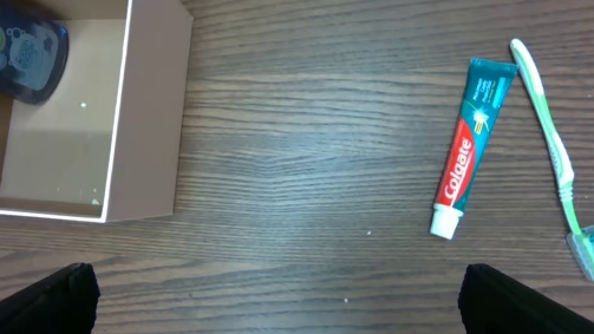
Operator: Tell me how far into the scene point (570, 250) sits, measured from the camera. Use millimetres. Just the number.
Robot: 300
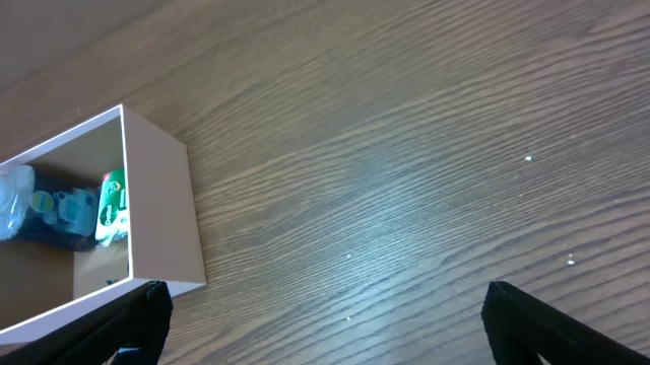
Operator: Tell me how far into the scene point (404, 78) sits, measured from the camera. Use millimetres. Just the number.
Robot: 373
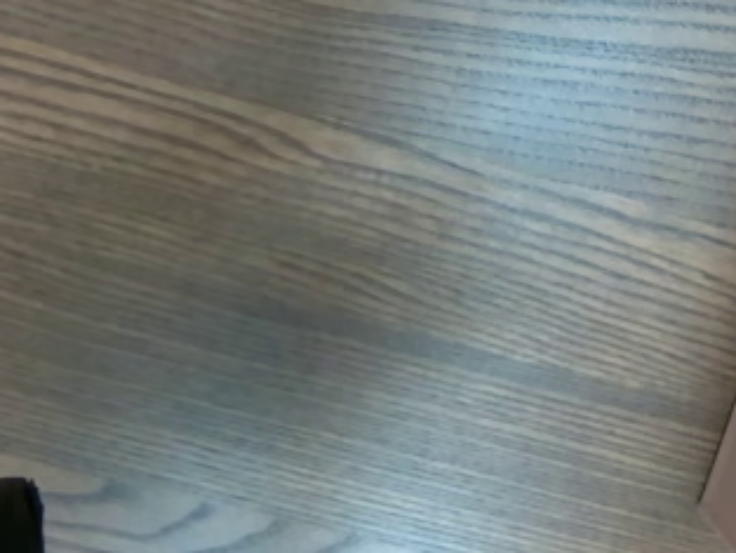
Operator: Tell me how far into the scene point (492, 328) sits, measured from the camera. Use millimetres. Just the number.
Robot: 300
